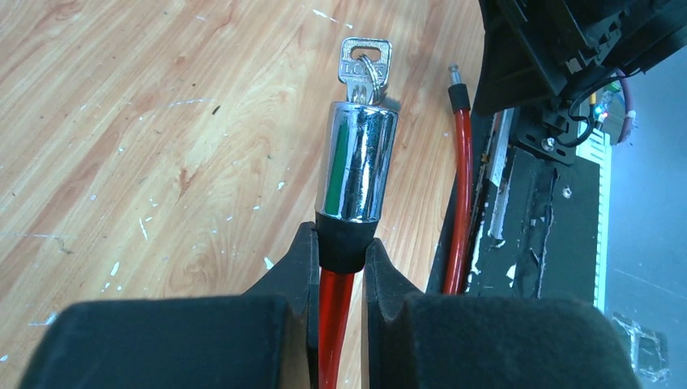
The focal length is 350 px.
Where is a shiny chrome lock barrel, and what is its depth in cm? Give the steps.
Location: (361, 126)
Opposite edges: (324, 150), (390, 161)
Apparent size = sqrt((390 - 324)^2 + (161 - 150)^2) = 67 px
Real size ≈ 2.3 cm
Depth = focal length * real size / apparent size = 350 * 2.3 / 67 = 12.0 cm
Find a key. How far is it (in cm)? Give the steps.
Location: (354, 74)
Opposite edges: (359, 103), (368, 39)
Apparent size = sqrt((368 - 359)^2 + (103 - 39)^2) = 65 px
Real size ≈ 2.3 cm
Depth = focal length * real size / apparent size = 350 * 2.3 / 65 = 12.4 cm
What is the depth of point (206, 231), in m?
0.251
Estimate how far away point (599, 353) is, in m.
0.032
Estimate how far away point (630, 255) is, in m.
0.330
